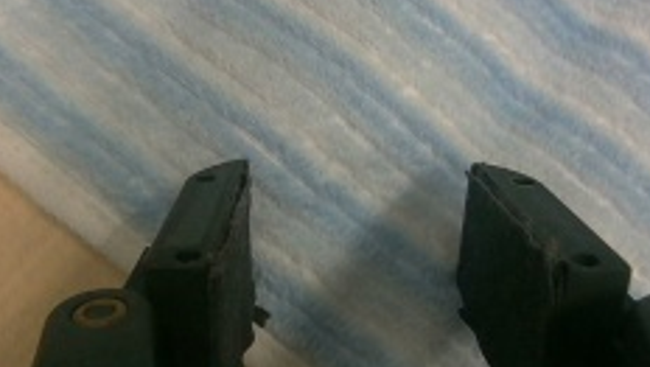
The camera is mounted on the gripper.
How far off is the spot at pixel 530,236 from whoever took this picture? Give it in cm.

8.2 cm

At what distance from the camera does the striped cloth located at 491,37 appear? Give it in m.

0.139 m

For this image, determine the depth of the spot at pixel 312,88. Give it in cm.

13.3 cm

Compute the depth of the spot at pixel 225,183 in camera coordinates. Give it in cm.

9.4 cm

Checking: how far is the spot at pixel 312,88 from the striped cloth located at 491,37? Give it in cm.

4.2 cm

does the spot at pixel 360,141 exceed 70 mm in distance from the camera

yes

